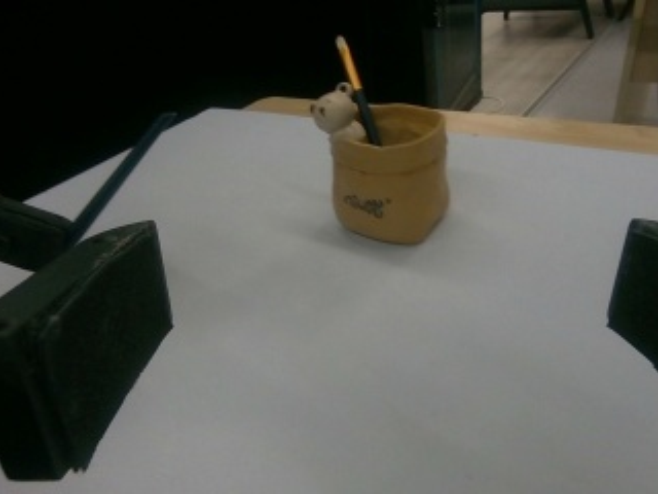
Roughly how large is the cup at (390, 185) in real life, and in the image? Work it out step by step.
Physical size ≈ 10.3 cm
Edges: (388, 103), (393, 243)
Apparent size = √((393 - 388)² + (243 - 103)²) = 140 px
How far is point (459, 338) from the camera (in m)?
0.243
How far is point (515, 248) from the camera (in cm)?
29.5
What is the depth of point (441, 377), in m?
0.225
